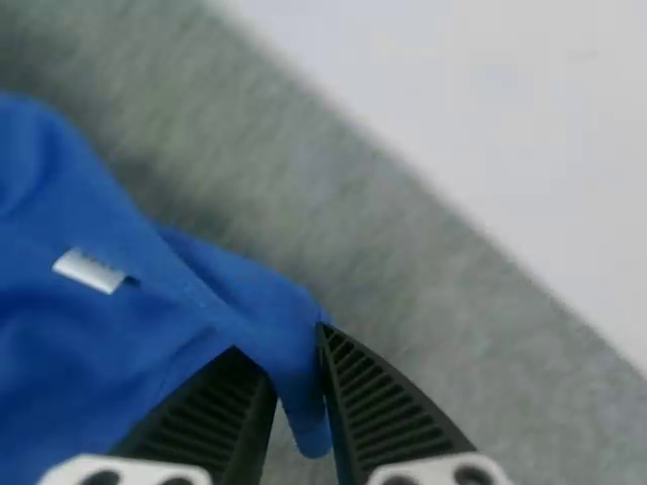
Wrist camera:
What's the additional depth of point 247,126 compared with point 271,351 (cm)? 14.2 cm
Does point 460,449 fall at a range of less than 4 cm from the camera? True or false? false
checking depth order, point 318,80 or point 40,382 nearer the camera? point 40,382
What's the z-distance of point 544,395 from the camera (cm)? 33.2 cm
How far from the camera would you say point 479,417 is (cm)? 29.7 cm
